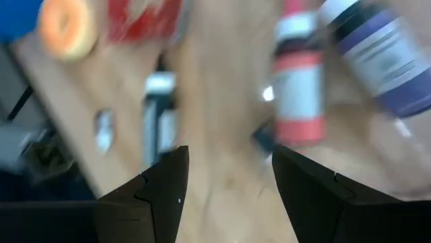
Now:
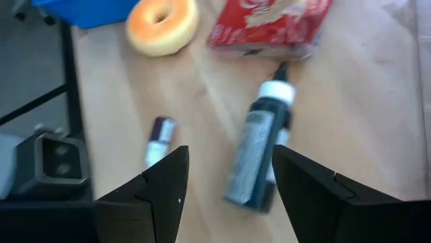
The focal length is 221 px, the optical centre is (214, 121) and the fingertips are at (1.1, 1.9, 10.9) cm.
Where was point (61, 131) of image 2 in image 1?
[42, 138]
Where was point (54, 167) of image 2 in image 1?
[48, 163]
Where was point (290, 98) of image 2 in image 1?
[170, 84]
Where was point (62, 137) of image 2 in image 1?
[44, 143]
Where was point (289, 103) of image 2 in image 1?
[170, 88]
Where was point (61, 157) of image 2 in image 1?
[48, 157]
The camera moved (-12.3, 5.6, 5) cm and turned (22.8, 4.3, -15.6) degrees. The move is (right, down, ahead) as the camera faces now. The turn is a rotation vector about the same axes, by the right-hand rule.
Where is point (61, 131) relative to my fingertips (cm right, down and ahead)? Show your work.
In image 1: (42, 138)
Lens distortion: small
With the camera's turn undone = (42, 138) rotated by (-22.8, -4.3, 15.6) degrees = (-11, 178)
Shift in x = -11 - 61 = -72 px
Pixels from centre = -11 - 214 = -225 px
Depth = (focal length · move right - pixels from centre · move ahead) / shift = (221 · (-12.3) - (-225) · 5) / (-72) = (-2718.3 - (-1125)) / (-72) = -1593.3 / (-72) = 22.1 cm
Right of the camera ≈ -15.5 cm
Down from the camera ≈ 1.1 cm
From the fingertips = (right, down, depth) - fingertips = (-15.5, 1.1, 22.1) - (1.1, 1.9, 10.9) = (-16.6, -0.8, 11.2) cm
Would the fingertips close on that exact spot? no
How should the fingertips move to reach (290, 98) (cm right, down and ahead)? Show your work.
In image 1: (170, 84)
Lens distortion: small
With the camera's turn undone = (170, 84) rotated by (-22.8, -4.3, 15.6) degrees = (152, 159)
Shift in x = 152 - 290 = -138 px
Pixels from centre = 152 - 214 = -62 px
Depth = (focal length · move right - pixels from centre · move ahead) / shift = (221 · (-12.3) - (-62) · 5) / (-138) = (-2718.3 - (-310)) / (-138) = -2408.3 / (-138) = 17.5 cm
Right of the camera = (x - centre x) · depth / focal length = (290 - 214) · 17.5 / 221 = 6.0 cm
Down from the camera = (y - centre y) · depth / focal length = (98 - 121) · 17.5 / 221 = -1.8 cm
From the fingertips = (right, down, depth) - fingertips = (6.0, -1.8, 17.5) - (1.1, 1.9, 10.9) = (4.9, -3.7, 6.6) cm
Would the fingertips close on that exact spot? no
